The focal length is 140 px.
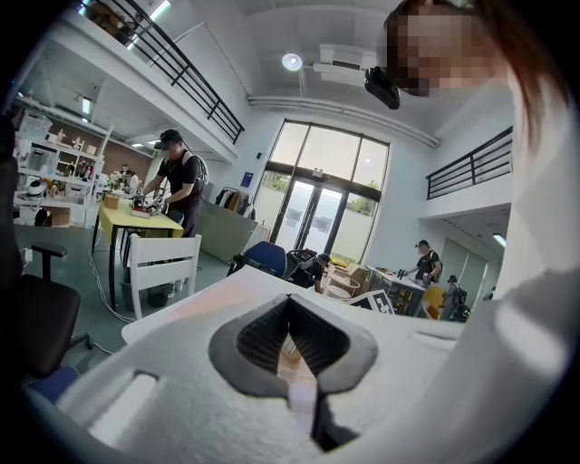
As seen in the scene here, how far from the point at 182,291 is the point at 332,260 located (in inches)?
128.10

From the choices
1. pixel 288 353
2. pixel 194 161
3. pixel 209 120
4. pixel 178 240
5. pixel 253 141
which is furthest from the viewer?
pixel 253 141

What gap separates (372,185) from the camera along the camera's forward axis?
3.48m

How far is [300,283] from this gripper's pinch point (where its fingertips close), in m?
1.78

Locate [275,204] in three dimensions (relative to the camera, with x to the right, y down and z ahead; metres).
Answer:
(-0.392, -0.724, 4.021)

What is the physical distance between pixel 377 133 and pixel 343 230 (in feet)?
10.47

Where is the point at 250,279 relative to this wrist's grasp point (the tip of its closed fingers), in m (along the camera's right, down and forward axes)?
(-0.206, 0.210, 0.555)

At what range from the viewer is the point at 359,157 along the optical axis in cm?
357.3

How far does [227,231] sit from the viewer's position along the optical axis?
2.75 metres

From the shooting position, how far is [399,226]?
3.10m

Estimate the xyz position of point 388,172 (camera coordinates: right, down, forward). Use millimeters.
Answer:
(2783, -1573, 3188)

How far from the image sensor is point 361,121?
10.756 ft

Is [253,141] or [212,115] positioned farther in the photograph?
[253,141]

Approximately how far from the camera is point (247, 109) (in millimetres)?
3793

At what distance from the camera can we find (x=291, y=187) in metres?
3.93

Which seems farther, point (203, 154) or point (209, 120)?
point (203, 154)

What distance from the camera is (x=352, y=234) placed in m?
3.60

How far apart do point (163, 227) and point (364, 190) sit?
13.850ft

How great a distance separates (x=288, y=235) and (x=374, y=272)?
241.0 cm

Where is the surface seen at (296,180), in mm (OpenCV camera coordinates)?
(228, -1420, 3920)

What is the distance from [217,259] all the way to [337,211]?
3227mm

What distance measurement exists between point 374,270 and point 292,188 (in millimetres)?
3025

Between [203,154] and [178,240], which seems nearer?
[178,240]

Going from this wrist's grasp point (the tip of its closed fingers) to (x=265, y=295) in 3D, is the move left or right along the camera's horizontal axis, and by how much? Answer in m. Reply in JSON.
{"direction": "left", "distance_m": 0.114}

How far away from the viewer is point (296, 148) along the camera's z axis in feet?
13.09

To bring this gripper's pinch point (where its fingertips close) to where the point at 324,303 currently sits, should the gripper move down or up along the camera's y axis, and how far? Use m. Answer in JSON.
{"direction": "down", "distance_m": 0.344}

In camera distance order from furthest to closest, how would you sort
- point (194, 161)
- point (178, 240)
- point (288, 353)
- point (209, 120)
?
1. point (209, 120)
2. point (194, 161)
3. point (178, 240)
4. point (288, 353)
